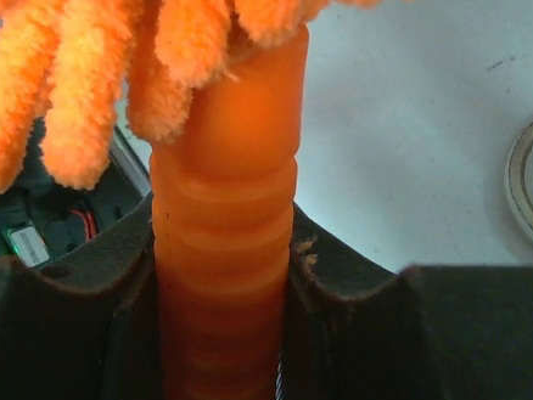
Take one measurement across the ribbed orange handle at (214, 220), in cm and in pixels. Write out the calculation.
Real size ≈ 2.4 cm
Edges: (154, 215), (291, 227)
Size in pixels = √((291 − 154)² + (227 − 215)²) = 138 px
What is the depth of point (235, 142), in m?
0.07
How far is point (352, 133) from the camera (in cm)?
30.2
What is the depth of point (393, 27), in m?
0.31
